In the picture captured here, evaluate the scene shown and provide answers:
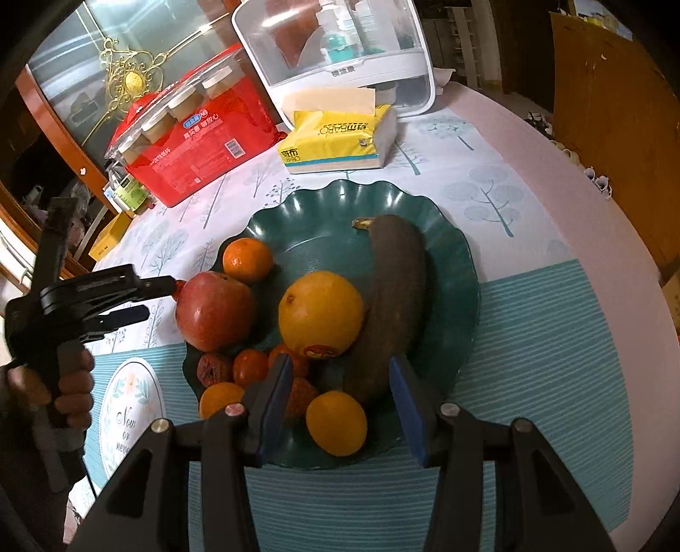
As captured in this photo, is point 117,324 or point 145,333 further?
point 145,333

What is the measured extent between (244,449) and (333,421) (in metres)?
0.062

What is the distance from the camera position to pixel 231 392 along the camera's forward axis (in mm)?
140

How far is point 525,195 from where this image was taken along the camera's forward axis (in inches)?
7.61

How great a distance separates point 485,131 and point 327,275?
0.312 m

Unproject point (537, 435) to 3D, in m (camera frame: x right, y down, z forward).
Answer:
(0.064, 0.046, 0.056)

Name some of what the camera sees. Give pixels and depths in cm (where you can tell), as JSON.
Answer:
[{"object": "yellow tissue pack", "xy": [335, 142], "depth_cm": 25.8}, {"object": "tangerine", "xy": [247, 260], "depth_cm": 20.8}, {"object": "red pomegranate", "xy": [214, 312], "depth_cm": 16.3}, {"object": "round printed coaster", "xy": [127, 416]}, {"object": "small orange", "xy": [336, 422], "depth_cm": 11.7}, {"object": "white storage box", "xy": [340, 76], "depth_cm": 26.4}]

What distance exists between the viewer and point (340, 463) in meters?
0.118

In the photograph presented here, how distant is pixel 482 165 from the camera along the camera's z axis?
23.0 centimetres

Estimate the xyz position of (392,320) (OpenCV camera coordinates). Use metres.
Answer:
(0.029, 0.016, 0.143)

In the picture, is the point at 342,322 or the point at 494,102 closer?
the point at 342,322

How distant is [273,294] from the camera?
8.65 inches

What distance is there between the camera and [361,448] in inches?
4.80

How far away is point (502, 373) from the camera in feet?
0.445

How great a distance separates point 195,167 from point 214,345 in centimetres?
39.3

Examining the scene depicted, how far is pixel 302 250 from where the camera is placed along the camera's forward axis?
0.236 meters

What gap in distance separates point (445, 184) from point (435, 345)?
0.172 metres

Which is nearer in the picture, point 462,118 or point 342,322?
point 342,322
